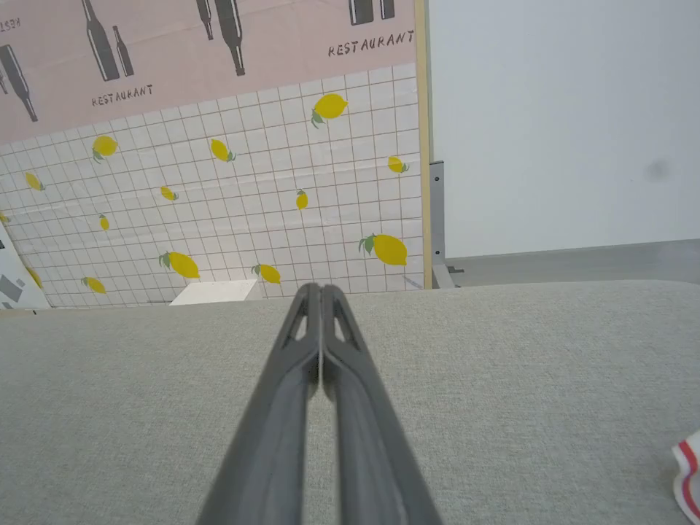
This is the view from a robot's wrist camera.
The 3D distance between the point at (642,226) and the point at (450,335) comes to 39.6 inches.
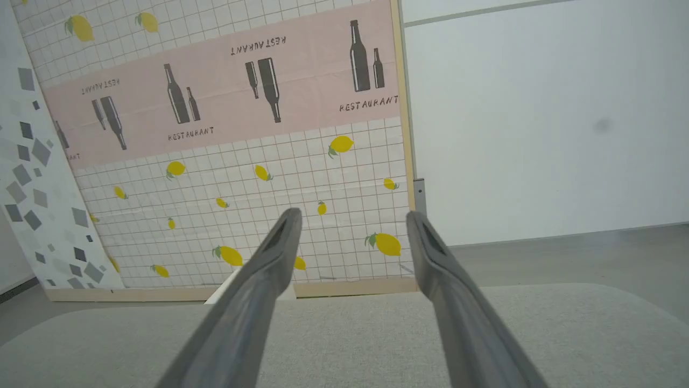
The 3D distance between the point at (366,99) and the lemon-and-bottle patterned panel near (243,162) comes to 18.0 inches.
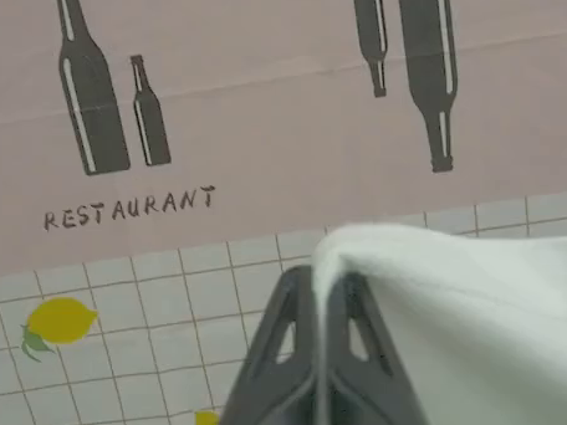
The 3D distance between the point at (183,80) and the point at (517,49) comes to 12.4 inches.
